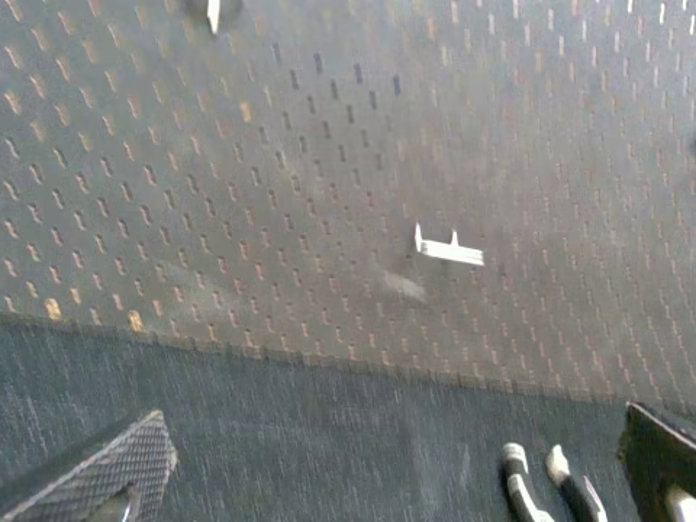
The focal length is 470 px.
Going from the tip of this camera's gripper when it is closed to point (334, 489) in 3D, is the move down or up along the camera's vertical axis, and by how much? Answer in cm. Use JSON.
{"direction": "down", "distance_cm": 9.4}

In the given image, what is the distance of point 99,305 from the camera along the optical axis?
1.099 ft

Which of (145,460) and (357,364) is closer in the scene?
(145,460)

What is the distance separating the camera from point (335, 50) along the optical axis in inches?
11.58

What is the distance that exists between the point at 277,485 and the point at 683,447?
0.761 feet

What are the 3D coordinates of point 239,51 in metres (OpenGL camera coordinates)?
(-0.065, 0.127, -0.291)

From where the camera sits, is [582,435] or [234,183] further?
[582,435]

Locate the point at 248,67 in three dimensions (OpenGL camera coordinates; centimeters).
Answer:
(-6.0, 11.9, -29.4)

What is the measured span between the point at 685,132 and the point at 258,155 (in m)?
0.306

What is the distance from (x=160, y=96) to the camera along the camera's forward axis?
0.968ft

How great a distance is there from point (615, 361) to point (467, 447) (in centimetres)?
16.8

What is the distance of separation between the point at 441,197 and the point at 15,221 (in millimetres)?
277

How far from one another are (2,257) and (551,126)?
376mm

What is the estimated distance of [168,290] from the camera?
336 millimetres

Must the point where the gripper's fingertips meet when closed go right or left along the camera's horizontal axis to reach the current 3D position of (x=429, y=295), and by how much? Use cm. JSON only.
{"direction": "right", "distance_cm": 5.5}

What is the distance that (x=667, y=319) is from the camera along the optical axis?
375mm

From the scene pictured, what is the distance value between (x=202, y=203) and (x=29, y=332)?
0.142m

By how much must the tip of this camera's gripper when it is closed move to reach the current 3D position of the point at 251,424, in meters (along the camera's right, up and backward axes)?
(-0.067, -0.065, -0.200)

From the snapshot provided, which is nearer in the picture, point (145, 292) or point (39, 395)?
point (39, 395)

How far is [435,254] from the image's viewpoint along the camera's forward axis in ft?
1.122

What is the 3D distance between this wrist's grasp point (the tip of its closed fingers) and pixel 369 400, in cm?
24.7

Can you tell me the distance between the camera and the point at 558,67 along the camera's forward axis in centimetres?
30.7

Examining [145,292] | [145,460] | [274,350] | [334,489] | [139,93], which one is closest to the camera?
[145,460]

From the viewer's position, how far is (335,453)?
0.290m

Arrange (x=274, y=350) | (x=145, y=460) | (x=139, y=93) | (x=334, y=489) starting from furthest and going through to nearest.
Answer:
(x=274, y=350)
(x=139, y=93)
(x=334, y=489)
(x=145, y=460)

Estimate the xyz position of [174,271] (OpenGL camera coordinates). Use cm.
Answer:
(-11.8, -0.8, -33.2)

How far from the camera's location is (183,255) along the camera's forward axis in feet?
1.078
